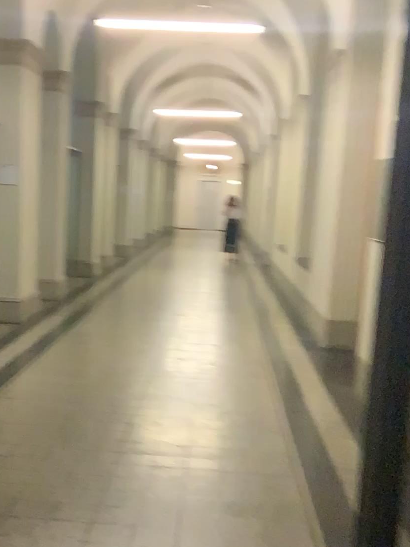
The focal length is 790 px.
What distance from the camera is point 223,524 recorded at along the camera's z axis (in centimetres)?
352

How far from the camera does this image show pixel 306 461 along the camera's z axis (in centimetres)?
444

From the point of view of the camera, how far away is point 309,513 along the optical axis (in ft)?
12.2

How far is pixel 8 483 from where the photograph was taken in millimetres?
3838

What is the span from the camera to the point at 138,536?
11.0 ft

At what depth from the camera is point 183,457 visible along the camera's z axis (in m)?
4.38
